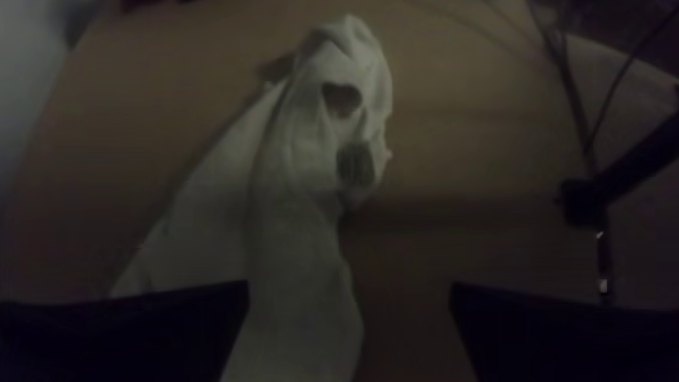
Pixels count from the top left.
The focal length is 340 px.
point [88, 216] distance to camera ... 0.310m.
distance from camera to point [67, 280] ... 0.284m.
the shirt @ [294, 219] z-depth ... 0.258m.
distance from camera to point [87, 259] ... 0.291m.
